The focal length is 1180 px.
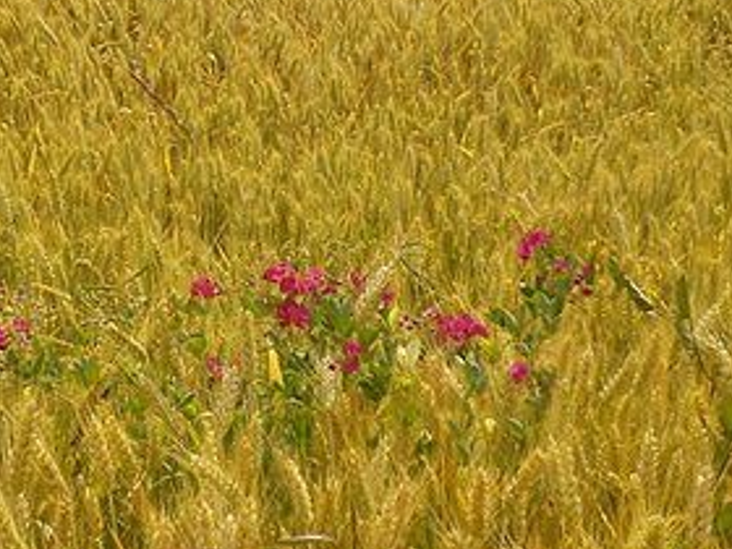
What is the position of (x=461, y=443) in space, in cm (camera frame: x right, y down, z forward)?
(9, 17, 119)

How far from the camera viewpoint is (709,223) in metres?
1.94

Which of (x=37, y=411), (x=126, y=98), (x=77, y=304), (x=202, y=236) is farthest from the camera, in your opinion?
(x=126, y=98)

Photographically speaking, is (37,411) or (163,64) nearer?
(37,411)

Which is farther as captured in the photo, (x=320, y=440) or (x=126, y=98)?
(x=126, y=98)

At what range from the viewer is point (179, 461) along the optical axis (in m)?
1.17

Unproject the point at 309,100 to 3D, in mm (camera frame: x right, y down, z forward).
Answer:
(-126, -388, 2598)

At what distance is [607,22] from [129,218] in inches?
75.1

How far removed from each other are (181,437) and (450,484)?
28cm

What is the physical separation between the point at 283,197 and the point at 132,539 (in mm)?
934

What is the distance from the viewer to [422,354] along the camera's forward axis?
1.52 m

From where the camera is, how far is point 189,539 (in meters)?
0.96

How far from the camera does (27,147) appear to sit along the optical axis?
7.68 ft

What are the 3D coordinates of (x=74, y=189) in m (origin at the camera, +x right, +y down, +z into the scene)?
(-0.52, -0.15, 2.06)

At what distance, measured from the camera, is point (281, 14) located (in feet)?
11.3

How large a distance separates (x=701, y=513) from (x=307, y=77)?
6.34 ft

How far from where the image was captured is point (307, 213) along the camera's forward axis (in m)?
1.94

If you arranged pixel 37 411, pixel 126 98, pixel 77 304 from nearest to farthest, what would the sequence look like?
1. pixel 37 411
2. pixel 77 304
3. pixel 126 98

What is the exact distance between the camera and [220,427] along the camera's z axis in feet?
3.74

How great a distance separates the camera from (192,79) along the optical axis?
2836mm

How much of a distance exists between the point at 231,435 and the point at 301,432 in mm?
86

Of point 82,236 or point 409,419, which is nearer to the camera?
point 409,419

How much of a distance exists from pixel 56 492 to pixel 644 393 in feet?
2.08
